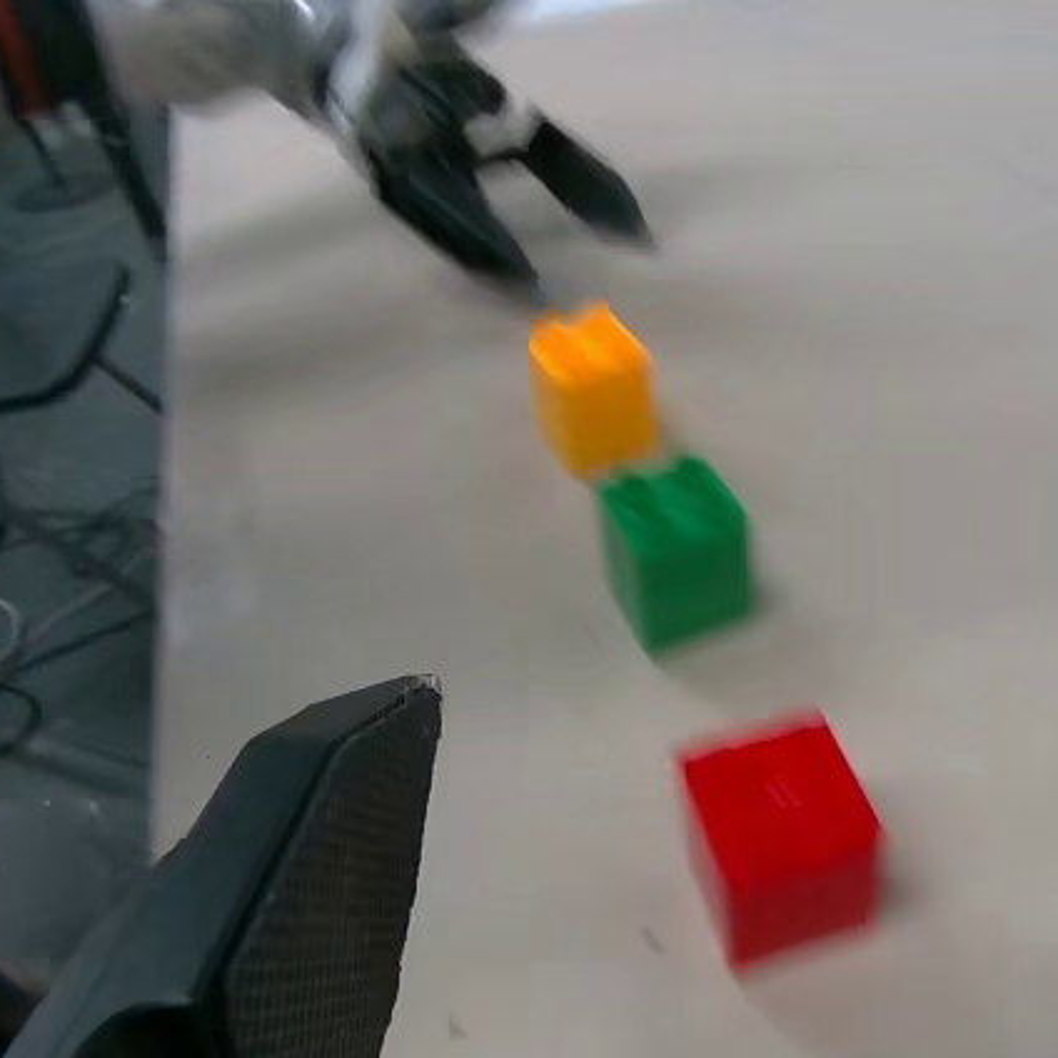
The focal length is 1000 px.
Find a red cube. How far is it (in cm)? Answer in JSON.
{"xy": [784, 822], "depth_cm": 17.1}
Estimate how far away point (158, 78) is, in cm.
35.2
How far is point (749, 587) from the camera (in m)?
0.246
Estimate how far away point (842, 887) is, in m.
0.170
